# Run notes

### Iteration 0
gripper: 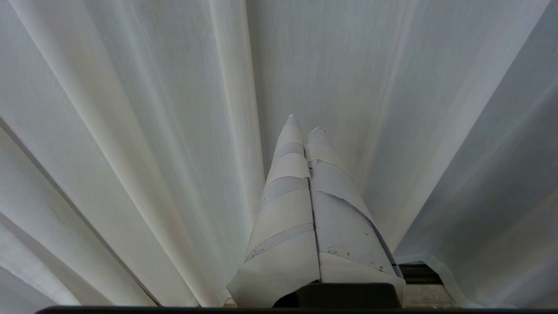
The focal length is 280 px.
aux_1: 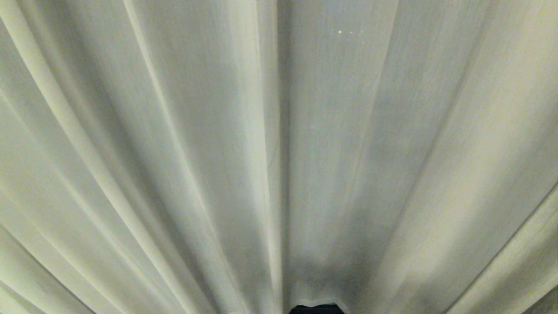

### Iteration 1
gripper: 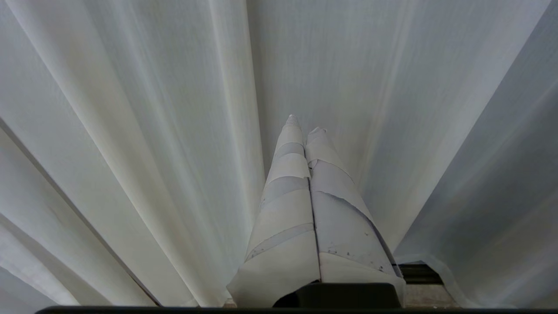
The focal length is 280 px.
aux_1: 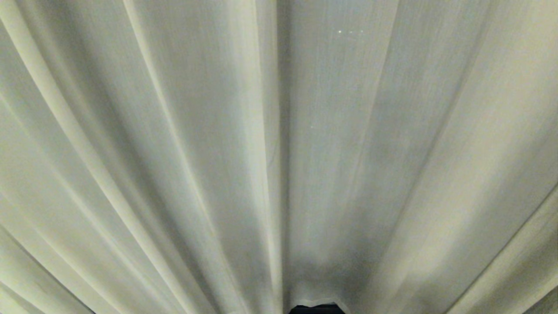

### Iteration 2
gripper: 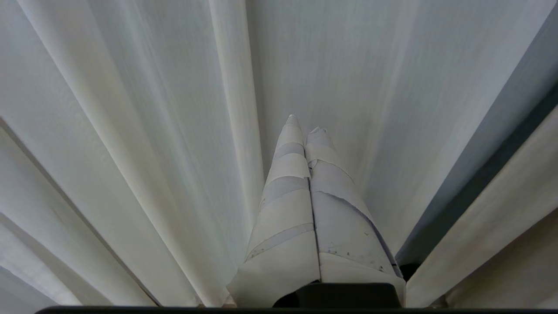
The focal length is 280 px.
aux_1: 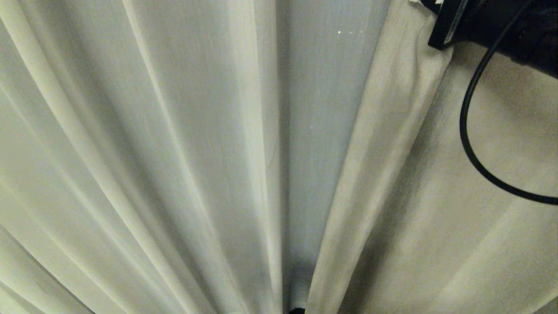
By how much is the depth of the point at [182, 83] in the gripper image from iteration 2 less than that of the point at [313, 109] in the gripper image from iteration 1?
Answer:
7.5 centimeters
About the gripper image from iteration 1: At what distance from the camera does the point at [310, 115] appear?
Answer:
39.3 centimeters
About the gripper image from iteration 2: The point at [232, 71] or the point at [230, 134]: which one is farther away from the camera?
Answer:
the point at [230, 134]
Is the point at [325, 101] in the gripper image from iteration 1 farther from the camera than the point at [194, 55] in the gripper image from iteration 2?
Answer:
yep
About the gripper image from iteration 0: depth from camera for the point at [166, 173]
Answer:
41.5 centimeters
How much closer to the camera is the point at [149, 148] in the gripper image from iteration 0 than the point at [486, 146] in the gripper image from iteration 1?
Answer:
7.3 centimeters
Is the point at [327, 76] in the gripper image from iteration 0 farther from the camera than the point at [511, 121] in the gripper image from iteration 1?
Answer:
nope
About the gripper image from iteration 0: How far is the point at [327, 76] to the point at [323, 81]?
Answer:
1.0 centimeters
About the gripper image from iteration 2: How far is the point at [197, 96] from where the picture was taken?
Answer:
32.5 centimeters
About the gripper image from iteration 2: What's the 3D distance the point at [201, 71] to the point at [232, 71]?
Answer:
3.4 centimeters
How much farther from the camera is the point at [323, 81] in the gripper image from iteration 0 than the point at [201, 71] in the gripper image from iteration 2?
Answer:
5.9 centimeters
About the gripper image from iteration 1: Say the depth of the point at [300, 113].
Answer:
39.0 centimeters
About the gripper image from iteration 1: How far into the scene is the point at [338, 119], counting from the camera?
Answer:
40.3 centimeters
